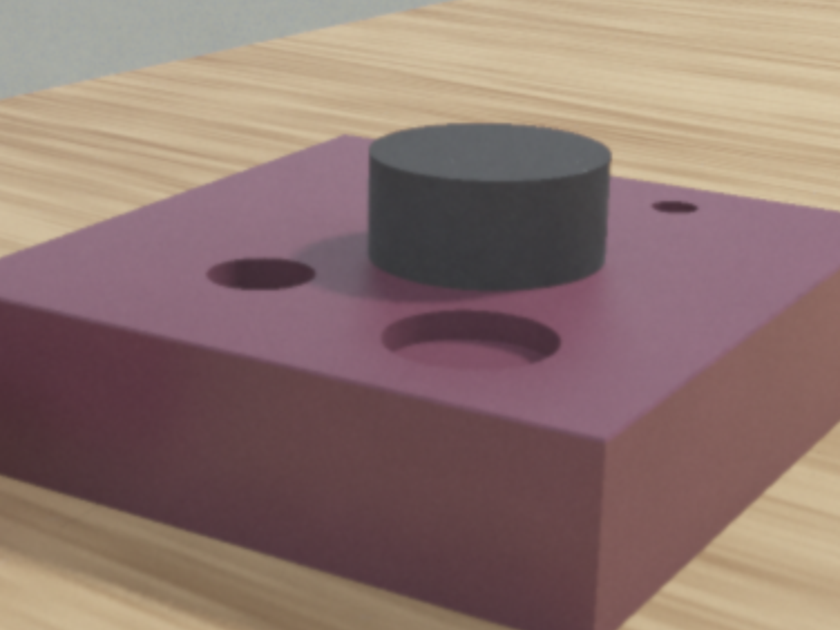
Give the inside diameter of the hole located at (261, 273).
20 millimetres.

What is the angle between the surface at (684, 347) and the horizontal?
0°.

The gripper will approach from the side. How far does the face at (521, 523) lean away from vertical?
0°.

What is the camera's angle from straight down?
71°.

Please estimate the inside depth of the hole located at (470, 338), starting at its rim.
5 millimetres.

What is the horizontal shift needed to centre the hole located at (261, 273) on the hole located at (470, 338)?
51 millimetres.

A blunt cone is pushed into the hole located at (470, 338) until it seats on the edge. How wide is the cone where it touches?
30 millimetres.

